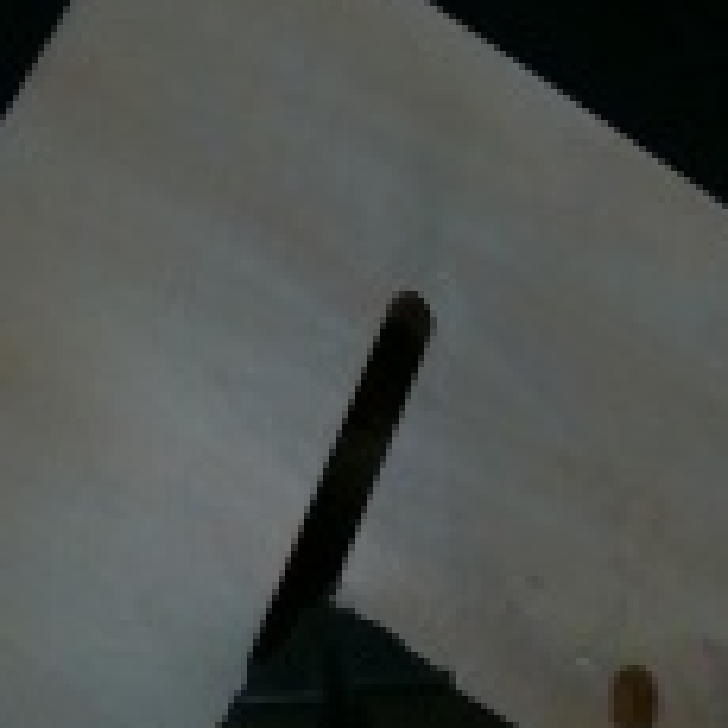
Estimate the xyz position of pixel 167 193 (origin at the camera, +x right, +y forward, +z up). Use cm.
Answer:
(-3.3, 16.7, 2.1)

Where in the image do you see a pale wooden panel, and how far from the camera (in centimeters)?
(193, 408), 15.7 centimeters

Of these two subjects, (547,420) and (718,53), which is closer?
(547,420)

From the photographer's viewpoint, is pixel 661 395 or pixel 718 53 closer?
pixel 661 395

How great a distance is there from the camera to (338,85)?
0.590 ft

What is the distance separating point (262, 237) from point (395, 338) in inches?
1.01

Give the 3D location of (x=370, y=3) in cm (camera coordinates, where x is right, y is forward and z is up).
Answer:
(0.1, 18.6, 4.8)

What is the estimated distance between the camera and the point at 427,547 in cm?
15.7

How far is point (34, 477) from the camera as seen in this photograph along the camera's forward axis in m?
0.148

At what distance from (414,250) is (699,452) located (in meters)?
0.055

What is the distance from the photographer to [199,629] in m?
0.146

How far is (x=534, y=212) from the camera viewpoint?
0.179m

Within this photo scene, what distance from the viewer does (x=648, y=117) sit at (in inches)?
13.52

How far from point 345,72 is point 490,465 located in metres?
0.059

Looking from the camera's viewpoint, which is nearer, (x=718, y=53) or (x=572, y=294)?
(x=572, y=294)

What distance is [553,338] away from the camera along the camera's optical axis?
173 millimetres

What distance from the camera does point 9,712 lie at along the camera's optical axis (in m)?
0.137
